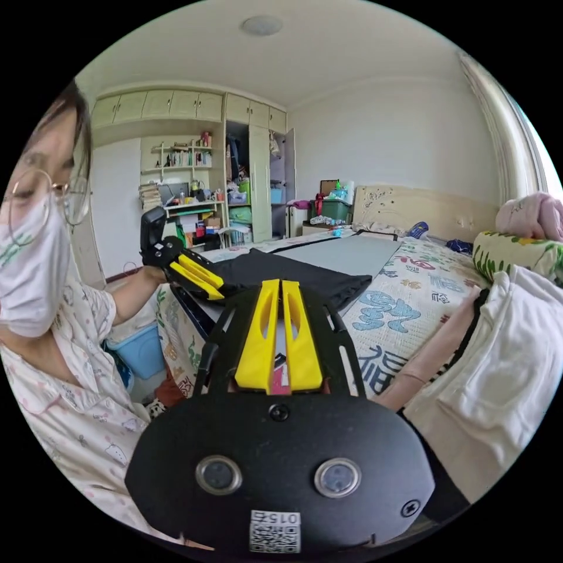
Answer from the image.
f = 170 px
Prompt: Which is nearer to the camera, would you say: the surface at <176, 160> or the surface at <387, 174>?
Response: The surface at <387, 174>

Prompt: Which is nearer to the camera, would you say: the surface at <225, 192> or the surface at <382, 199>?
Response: The surface at <382, 199>

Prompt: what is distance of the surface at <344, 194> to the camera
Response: 3.53 metres

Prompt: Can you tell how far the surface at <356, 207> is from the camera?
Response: 3.61 metres

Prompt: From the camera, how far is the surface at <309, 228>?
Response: 3.78 metres

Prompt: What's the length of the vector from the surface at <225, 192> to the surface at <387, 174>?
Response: 4.08 metres

